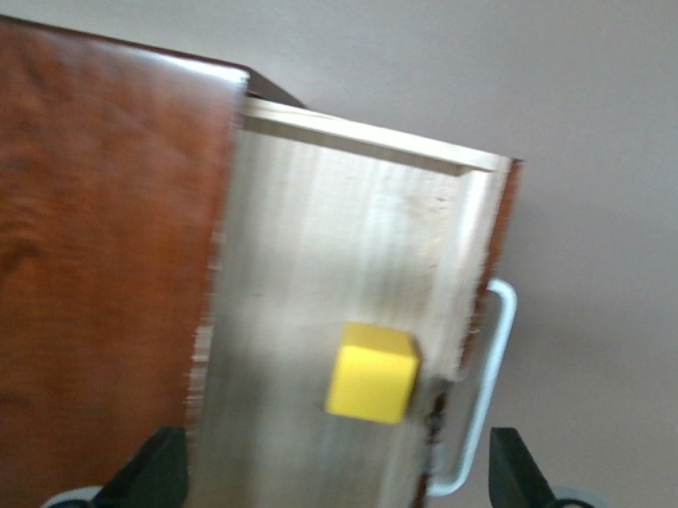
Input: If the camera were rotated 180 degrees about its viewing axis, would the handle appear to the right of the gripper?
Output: no
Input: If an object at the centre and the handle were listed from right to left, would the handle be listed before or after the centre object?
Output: before
